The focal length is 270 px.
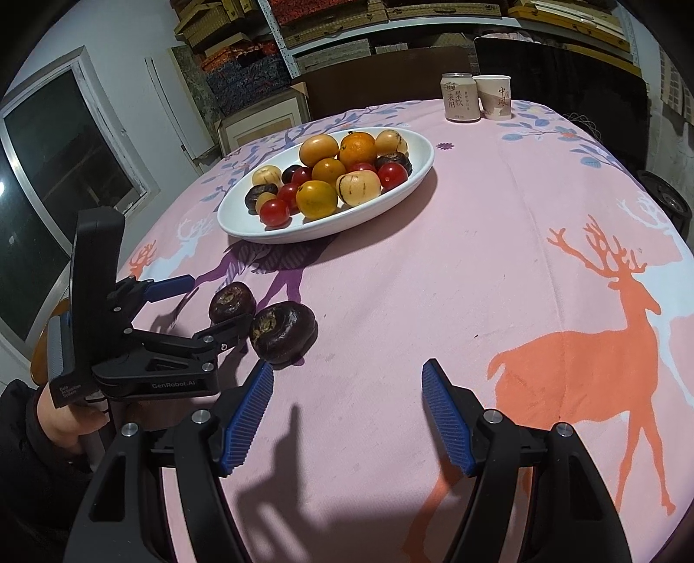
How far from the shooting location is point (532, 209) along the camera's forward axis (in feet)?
0.619

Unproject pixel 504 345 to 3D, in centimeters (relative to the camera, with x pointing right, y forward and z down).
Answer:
(8.9, 13.2, 2.9)

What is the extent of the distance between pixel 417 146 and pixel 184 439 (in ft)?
1.072

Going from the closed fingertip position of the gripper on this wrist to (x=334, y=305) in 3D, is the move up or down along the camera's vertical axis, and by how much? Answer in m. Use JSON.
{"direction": "up", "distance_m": 0.029}

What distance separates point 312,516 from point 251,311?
0.155 meters

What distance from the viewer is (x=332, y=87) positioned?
104.3cm

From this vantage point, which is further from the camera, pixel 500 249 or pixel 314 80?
pixel 314 80

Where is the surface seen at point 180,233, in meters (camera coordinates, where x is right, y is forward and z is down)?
(-0.276, 0.366, -0.101)

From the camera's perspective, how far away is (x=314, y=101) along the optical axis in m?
1.113

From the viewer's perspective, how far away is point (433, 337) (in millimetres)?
151

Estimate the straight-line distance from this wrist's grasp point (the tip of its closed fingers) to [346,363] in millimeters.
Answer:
29

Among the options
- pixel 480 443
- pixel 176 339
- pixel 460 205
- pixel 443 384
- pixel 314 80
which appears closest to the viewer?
pixel 480 443

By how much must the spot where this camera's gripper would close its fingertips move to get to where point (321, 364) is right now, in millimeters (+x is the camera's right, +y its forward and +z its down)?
(-18, 33, 7)

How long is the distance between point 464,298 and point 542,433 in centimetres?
10.5

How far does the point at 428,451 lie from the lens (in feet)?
0.365

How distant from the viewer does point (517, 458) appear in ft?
0.175

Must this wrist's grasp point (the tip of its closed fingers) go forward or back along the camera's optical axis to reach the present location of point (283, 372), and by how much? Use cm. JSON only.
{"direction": "forward", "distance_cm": 3.6}

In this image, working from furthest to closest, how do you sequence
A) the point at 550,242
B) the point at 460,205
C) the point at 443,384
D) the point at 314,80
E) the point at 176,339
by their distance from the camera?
1. the point at 314,80
2. the point at 460,205
3. the point at 550,242
4. the point at 176,339
5. the point at 443,384

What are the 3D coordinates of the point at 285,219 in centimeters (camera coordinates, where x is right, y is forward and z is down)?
(-6.3, 25.3, -7.5)

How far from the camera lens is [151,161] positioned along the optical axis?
102.4cm

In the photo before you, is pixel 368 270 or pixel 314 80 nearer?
pixel 368 270

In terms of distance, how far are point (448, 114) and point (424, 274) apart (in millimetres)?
384

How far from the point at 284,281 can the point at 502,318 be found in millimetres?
168

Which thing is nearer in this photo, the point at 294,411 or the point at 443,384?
the point at 443,384

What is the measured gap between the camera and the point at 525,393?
4.39 inches

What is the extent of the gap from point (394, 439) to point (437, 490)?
3.6 centimetres

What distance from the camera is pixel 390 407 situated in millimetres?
132
